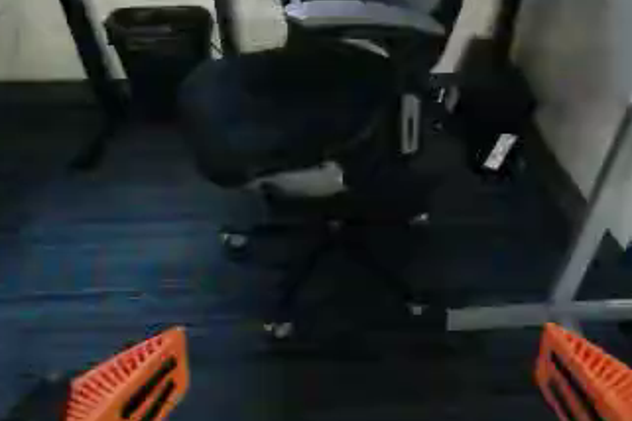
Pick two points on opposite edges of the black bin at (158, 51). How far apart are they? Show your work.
True span ≈ 43.9 cm
Endpoints: (158, 6), (158, 119)
Span in pixels = 119 − 6 = 113 px
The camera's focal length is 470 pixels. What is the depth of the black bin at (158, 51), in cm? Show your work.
Depth = focal length × true span / span in pixels = 470 × 43.9 / 113 = 182.6 cm
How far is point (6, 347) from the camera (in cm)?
114.8
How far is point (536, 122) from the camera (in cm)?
182.5
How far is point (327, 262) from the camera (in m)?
1.381
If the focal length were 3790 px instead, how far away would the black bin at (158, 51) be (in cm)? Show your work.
Depth = focal length × true span / span in pixels = 3790 × 43.9 / 113 = 1472.4 cm
